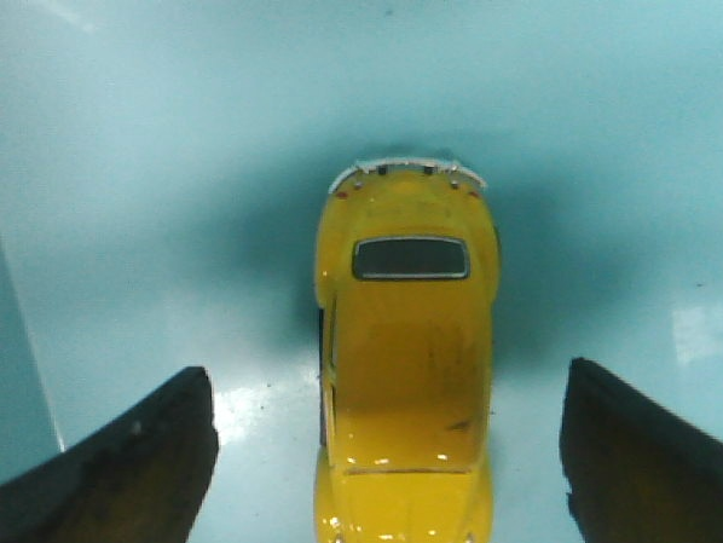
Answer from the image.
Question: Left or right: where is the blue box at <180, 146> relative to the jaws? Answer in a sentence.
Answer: With the gripper as reference, the blue box at <180, 146> sits to the left.

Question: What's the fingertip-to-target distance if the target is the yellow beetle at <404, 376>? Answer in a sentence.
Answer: The Euclidean distance from the gripper fingertips to the yellow beetle at <404, 376> is 12 mm.

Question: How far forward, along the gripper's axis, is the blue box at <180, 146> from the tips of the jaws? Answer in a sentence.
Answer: Measured along the approach axis, the fingertips are short of the blue box at <180, 146> by 59 mm.

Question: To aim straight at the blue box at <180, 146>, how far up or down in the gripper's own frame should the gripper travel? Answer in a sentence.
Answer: In the wrist view, the vertical jog that puts the tool tip in line with the blue box at <180, 146> is 46 mm up.

